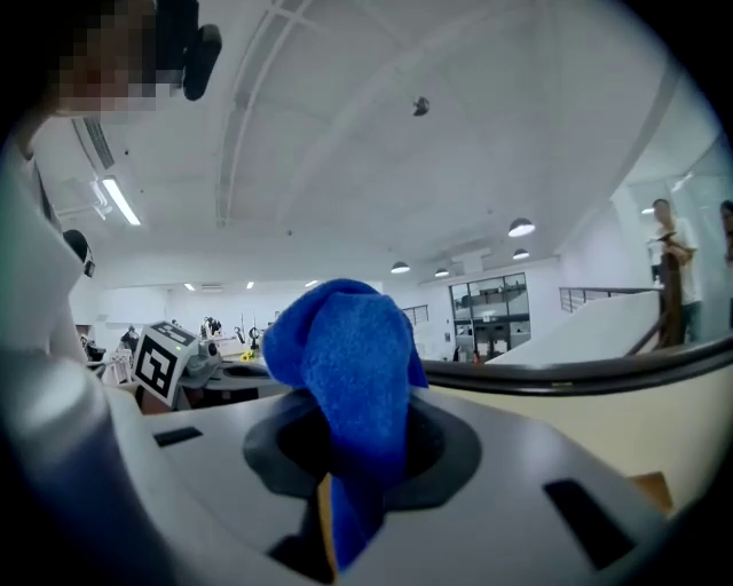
**Of point x=226, y=214 and point x=486, y=380, which is a longer way from the camera?**
Point x=226, y=214 is further.

**Which lies at a shorter distance from the camera: point x=340, y=311 or point x=218, y=205?**
The closer one is point x=340, y=311.

**In this photo, does point x=399, y=185 lie less than 400 cm from the point the shot was taken from? Return a boolean.**
true

**depth of point x=307, y=275
Roughly is fine.**
Around 403 cm.

**depth from camera for point x=424, y=181
Roughly is fine.**
Around 274 cm.

**What is the distance between point x=218, y=205 and point x=307, y=275, measured point to point? Roughly is fine.**
It's about 238 cm.

